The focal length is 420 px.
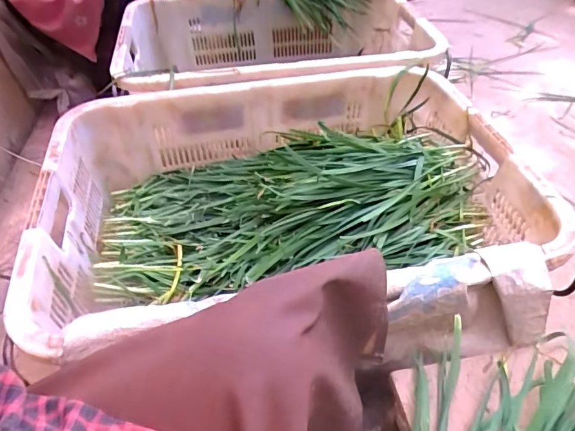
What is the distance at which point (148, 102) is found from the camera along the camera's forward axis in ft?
2.349

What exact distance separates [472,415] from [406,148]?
420 mm

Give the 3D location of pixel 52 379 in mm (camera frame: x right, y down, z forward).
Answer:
(-216, 151, 392)

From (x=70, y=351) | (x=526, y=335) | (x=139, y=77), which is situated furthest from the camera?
(x=139, y=77)

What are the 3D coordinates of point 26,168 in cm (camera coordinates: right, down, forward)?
(-67.5, -12.1, 110.7)

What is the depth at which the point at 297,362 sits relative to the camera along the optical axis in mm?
342

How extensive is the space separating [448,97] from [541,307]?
1.364ft

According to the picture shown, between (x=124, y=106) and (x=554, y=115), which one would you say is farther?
(x=554, y=115)

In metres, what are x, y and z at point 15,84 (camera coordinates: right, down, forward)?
(-0.735, -0.354, 1.158)

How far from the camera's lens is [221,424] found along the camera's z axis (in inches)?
12.85

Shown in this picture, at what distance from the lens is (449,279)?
46.0 centimetres

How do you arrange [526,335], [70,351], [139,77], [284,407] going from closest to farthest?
[284,407], [70,351], [526,335], [139,77]

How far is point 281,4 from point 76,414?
928mm

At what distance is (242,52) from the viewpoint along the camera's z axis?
1150 millimetres

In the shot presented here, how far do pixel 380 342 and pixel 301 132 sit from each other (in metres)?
0.477

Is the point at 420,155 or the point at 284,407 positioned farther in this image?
the point at 420,155

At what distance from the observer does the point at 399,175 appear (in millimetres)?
660

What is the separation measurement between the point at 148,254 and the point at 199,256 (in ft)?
0.258

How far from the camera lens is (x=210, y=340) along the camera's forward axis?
0.362 meters

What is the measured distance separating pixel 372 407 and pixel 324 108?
538 millimetres

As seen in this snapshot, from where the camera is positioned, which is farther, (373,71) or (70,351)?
(373,71)

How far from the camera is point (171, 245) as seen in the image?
66.5 centimetres

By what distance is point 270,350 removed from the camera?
343mm
